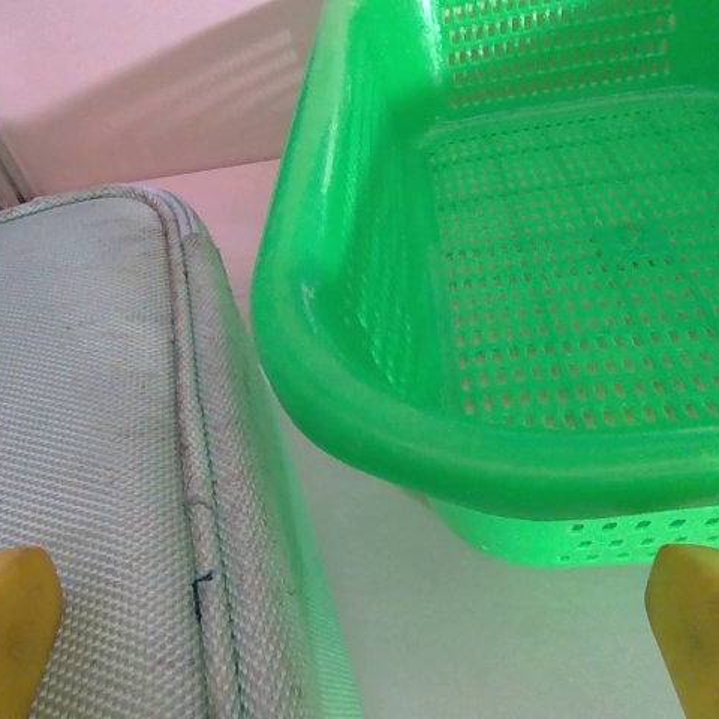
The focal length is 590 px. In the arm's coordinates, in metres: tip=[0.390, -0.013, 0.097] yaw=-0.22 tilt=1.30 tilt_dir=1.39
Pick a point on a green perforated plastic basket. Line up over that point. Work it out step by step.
Green perforated plastic basket: pixel (538, 277)
Where the gripper would land: below the image
Offset right in the image ≈ 0.075 m
Offset up in the image ≈ 0.174 m
Image right, in the arm's axes = (cos(yaw), sin(yaw)) = (cos(-0.22), sin(-0.22)) = (0.976, -0.218)
Image up, in the arm's axes = (-sin(yaw), cos(yaw)) = (0.218, 0.976)
Move = offset right × image right + offset up × image up = 0.075 × (0.976, -0.218) + 0.174 × (0.218, 0.976) = (0.111, 0.153) m
New position = tip + move = (0.390, -0.013) + (0.111, 0.153) = (0.501, 0.140) m
Distance to move = √(0.111² + 0.153²) = 0.189 m
Already lined up (within 0.02 m)? 0.189 ≥ 0.02, so no
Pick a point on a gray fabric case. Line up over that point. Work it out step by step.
Gray fabric case: pixel (65, 397)
Where the gripper would land: below the image
Offset right in the image ≈ -0.064 m
Offset up in the image ≈ 0.047 m
Image right, in the arm's axes = (cos(yaw), sin(yaw)) = (cos(-0.22), sin(-0.22)) = (0.976, -0.218)
Image up, in the arm's axes = (-sin(yaw), cos(yaw)) = (0.218, 0.976)
Move = offset right × image right + offset up × image up = -0.064 × (0.976, -0.218) + 0.047 × (0.218, 0.976) = (-0.052, 0.060) m
New position = tip + move = (0.390, -0.013) + (-0.052, 0.060) = (0.338, 0.047) m
Distance to move = √((-0.052)² + 0.060²) = 0.079 m
Already lined up (within 0.02 m)? 0.079 ≥ 0.02, so no
